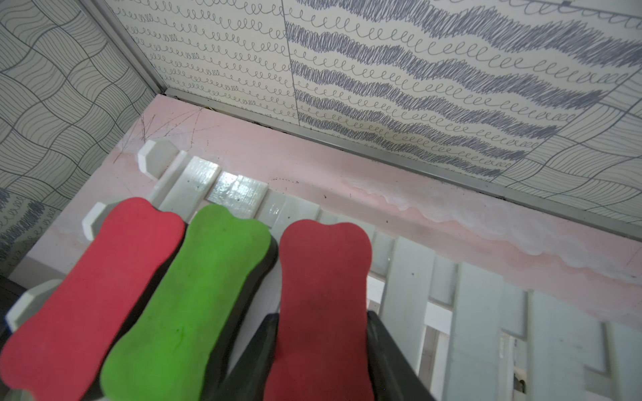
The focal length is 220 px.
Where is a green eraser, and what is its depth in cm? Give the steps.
Location: (170, 355)
Edge pixels: (154, 292), (233, 341)
Size in the image = sqrt((233 - 154)**2 + (341 - 292)**2) = 93 px
True size ~ 3.5 cm
Depth = focal length * true size / size in the image = 220 * 3.5 / 93 = 8.3 cm
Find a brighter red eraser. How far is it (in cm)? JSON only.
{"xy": [54, 353], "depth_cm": 7.9}
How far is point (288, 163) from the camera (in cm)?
46.1
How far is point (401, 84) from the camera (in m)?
0.343
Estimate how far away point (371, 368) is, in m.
0.079
